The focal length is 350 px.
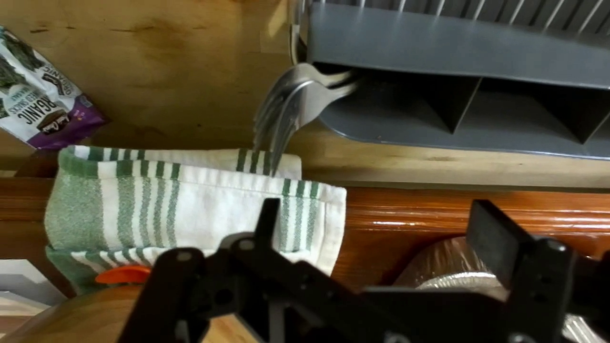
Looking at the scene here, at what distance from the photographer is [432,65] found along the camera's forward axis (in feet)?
0.65

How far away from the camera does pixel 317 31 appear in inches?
8.64

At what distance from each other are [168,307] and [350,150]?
37.7 cm

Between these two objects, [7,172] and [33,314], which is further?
[7,172]

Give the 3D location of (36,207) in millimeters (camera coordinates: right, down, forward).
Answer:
(-223, 28, 287)

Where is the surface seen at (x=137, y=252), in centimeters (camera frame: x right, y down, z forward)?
(-14.4, 6.7, 29.5)

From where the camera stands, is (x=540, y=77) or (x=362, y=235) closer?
(x=540, y=77)

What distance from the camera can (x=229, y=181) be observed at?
0.924ft

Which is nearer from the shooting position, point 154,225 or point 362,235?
point 154,225

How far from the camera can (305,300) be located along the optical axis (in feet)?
0.27

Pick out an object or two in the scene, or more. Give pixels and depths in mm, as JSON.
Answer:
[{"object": "forks", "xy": [302, 93], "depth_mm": 187}, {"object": "snack bag", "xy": [43, 95], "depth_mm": 341}, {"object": "striped towel", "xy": [214, 204], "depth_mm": 284}]

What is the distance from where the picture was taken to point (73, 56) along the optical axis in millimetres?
347

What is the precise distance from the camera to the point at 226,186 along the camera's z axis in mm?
282

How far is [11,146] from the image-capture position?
43.1cm

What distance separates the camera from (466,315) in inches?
3.42

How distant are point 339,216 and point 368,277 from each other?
10.3 cm

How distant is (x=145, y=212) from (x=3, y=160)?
0.31 metres

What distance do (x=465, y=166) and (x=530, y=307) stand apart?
0.42 meters
